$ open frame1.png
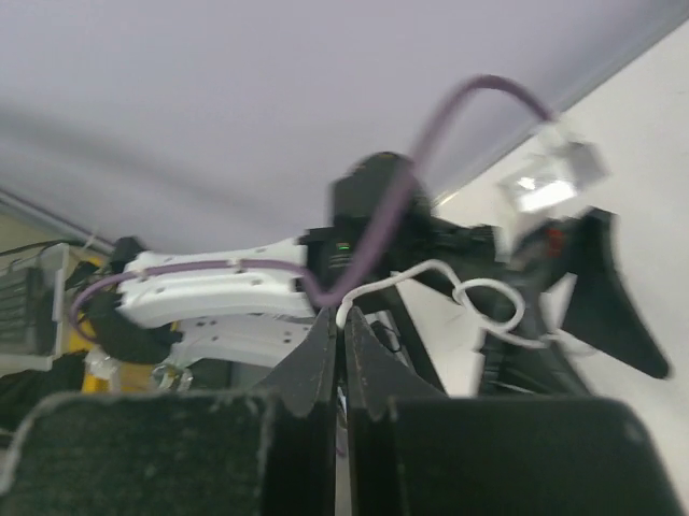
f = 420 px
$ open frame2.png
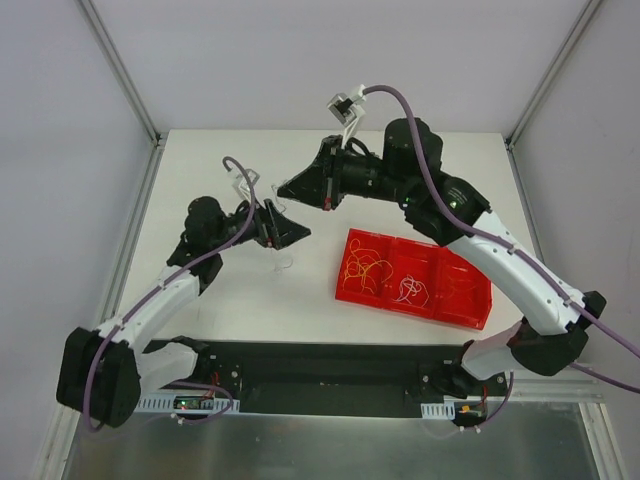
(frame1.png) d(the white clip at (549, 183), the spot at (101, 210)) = 671 mm.
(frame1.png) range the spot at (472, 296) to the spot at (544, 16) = 558 mm.
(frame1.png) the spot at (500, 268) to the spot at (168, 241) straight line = 628 mm.
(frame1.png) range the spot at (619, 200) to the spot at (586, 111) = 176 mm.
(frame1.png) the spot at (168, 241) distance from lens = 748 mm.
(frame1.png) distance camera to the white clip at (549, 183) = 245 mm.
